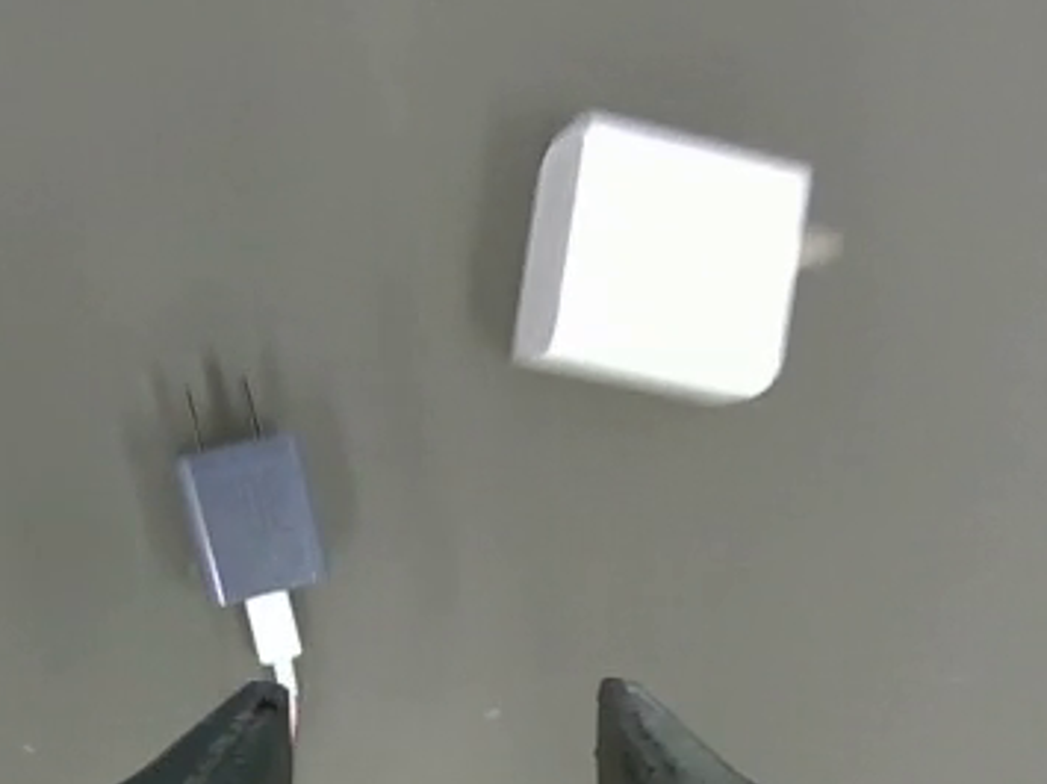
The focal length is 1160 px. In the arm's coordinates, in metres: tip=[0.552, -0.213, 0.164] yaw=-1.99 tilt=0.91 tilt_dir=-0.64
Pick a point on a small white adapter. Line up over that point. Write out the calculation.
Small white adapter: pixel (670, 249)
Where the gripper would land: (300, 648)
Offset right in the image ~ 0.081 m
Offset up in the image ~ 0.092 m
Image right, in the arm's axes = (cos(yaw), sin(yaw)) = (cos(-1.99), sin(-1.99)) = (-0.407, -0.913)
Image up, in the arm's axes = (-sin(yaw), cos(yaw)) = (0.913, -0.407)
Move = offset right * image right + offset up * image up = 0.081 * (-0.407, -0.913) + 0.092 * (0.913, -0.407) = (0.051, -0.111) m
New position = tip + move = (0.552, -0.213) + (0.051, -0.111) = (0.603, -0.324) m
Distance to move = sqrt(0.051**2 + (-0.111)**2) = 0.122 m
Lined up already (within 0.02 m)? 0.122 >= 0.02, so no
